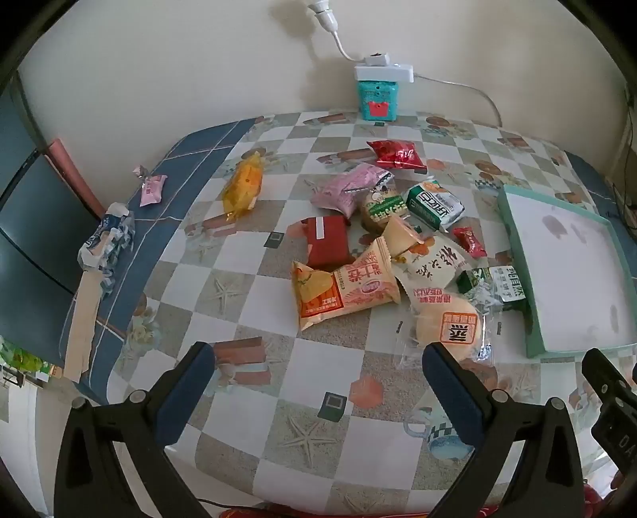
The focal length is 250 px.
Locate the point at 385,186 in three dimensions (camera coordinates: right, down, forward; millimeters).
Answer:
(78, -100, 261)

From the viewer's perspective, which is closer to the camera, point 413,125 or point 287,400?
point 287,400

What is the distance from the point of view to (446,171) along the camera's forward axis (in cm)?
31.6

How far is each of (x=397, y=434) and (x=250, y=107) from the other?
2.317 ft

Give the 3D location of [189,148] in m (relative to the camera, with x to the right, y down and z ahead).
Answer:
(-0.339, -0.333, 0.523)

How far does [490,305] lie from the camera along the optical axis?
202 millimetres

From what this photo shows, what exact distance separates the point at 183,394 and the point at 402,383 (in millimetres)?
178

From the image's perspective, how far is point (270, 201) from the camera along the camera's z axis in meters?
0.34

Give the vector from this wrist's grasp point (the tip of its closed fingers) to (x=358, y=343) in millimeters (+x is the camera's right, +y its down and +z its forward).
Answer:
(38, 29, 86)

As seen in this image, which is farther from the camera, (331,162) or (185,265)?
(331,162)

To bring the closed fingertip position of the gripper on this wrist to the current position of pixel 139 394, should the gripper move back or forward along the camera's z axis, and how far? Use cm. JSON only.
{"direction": "back", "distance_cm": 7.0}

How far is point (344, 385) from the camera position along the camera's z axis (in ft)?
0.65

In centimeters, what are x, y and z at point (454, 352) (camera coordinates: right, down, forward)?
(10.8, 6.2, 16.5)

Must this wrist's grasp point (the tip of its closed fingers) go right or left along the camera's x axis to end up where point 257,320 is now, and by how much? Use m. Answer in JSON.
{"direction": "left", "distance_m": 0.061}

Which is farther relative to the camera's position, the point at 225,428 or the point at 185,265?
the point at 185,265

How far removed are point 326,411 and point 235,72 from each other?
688 millimetres

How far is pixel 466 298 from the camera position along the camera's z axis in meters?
0.21

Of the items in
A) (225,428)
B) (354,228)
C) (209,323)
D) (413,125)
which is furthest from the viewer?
(413,125)

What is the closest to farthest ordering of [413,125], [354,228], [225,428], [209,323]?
[225,428]
[209,323]
[354,228]
[413,125]

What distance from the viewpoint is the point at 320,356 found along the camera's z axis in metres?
0.22

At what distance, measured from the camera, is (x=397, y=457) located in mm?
154

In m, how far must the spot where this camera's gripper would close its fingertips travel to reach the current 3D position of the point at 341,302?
0.09

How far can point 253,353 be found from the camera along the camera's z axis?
226mm

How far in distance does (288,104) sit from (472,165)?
0.44 meters

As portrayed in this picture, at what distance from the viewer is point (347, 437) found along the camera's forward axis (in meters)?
0.17

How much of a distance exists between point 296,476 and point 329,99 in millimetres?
659

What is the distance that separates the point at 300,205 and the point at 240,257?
0.11 meters
